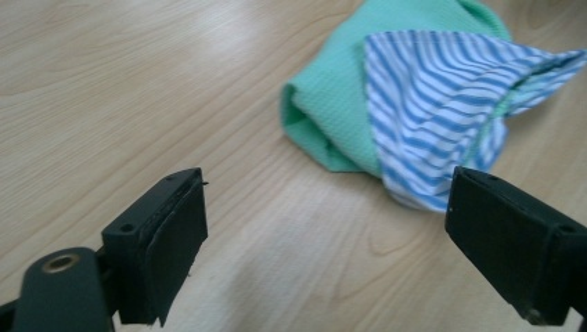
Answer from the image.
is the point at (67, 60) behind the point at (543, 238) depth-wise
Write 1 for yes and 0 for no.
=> 1
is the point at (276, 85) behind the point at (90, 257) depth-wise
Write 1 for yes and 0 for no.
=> 1
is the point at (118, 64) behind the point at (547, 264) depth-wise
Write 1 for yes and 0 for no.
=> 1
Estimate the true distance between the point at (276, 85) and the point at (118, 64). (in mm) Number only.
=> 112
